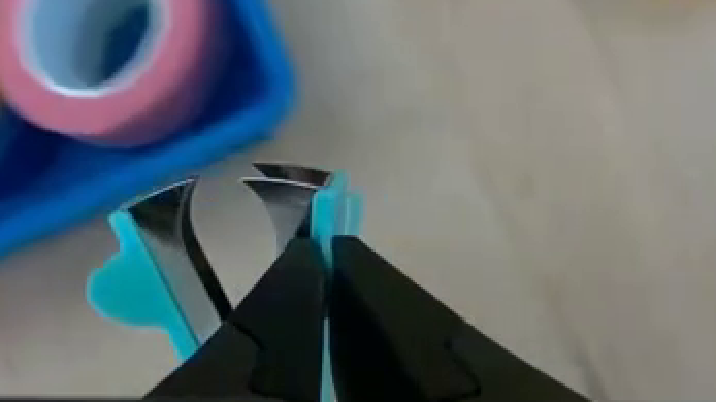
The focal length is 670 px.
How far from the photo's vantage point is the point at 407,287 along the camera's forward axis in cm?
8.9

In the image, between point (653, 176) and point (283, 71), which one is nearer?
point (283, 71)

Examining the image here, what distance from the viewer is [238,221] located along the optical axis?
202 mm

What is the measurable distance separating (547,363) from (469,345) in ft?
0.408

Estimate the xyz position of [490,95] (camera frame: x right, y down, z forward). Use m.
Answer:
(0.037, -0.030, 0.196)

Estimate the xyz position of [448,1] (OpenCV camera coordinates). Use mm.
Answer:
(26, -60, 200)

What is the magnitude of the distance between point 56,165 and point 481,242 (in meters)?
0.135

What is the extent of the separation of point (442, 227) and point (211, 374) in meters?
0.137

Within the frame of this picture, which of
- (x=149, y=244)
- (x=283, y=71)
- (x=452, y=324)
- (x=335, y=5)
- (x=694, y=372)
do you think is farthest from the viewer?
(x=335, y=5)

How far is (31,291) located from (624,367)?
0.577 feet

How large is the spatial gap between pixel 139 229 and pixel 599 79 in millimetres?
133

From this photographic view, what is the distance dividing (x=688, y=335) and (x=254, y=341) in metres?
0.149

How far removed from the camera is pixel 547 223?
191 mm

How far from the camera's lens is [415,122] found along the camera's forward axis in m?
0.198

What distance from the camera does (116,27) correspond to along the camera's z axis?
186 mm

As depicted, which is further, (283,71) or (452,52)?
(452,52)

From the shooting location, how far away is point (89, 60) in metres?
0.180

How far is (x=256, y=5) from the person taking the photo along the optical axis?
0.485ft

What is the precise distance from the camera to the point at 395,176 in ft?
0.648

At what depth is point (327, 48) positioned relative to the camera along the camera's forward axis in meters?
0.204

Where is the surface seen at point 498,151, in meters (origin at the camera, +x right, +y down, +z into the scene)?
(0.038, -0.014, 0.194)

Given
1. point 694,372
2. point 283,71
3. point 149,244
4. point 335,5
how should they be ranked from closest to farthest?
1. point 149,244
2. point 283,71
3. point 694,372
4. point 335,5

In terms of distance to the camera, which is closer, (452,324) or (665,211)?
(452,324)
